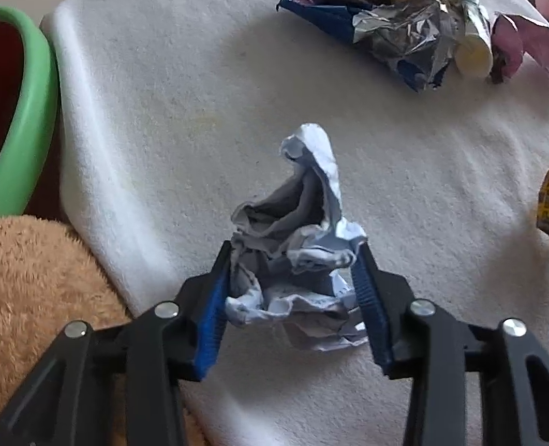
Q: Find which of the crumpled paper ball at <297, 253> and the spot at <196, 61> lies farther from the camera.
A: The spot at <196, 61>
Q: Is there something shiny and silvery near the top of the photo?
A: Yes, there is.
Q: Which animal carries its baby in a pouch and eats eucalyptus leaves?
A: A koala.
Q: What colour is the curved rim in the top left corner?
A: Green.
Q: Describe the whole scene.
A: A crumpled piece of pale paper sits between two dark gripper fingers on a light cloth-like surface. Shiny crumpled wrappers lie near the top right, and a curved green rim is in the top left corner. A fuzzy brown surface fills the lower left.
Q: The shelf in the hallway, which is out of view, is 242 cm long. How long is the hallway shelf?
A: The hallway shelf is 242 cm long.
